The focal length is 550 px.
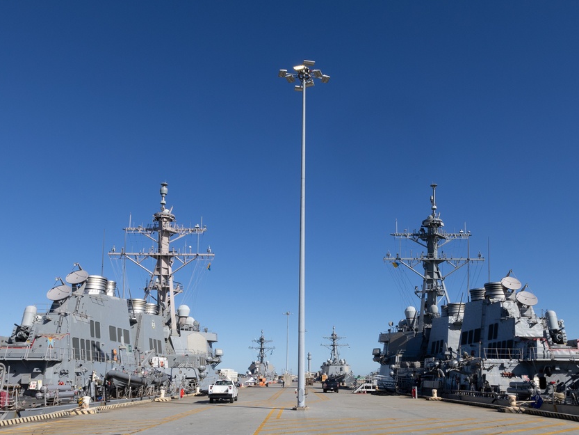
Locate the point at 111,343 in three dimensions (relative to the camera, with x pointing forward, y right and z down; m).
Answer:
(31.25, -10.05, 7.11)

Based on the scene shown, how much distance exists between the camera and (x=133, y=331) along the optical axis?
3754 cm

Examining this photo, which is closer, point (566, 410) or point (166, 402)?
point (566, 410)

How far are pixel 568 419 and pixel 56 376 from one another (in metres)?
20.6

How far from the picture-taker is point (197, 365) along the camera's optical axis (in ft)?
146

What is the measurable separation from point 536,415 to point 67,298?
74.4 ft

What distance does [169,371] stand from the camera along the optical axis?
37.6 meters

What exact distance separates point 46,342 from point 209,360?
28225 millimetres

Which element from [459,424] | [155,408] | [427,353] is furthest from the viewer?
[427,353]

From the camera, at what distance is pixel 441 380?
34891 millimetres

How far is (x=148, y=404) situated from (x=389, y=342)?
3000 centimetres

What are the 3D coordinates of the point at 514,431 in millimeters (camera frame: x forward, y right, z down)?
(15805, 6484, 6144)

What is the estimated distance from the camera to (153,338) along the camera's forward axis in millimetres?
39315

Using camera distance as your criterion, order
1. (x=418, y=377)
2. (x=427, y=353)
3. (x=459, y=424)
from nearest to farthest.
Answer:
(x=459, y=424)
(x=418, y=377)
(x=427, y=353)

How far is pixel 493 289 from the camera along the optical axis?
118ft

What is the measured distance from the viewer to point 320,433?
14.8 m

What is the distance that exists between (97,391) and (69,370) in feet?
8.74

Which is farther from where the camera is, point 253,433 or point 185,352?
point 185,352

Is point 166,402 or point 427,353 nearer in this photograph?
point 166,402

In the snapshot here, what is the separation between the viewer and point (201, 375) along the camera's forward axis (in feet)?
143

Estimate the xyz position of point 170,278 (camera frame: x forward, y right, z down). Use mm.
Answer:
(48786, -10493, 5407)

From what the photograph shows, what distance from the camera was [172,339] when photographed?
4551 centimetres

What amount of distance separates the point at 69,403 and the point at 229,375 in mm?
45560
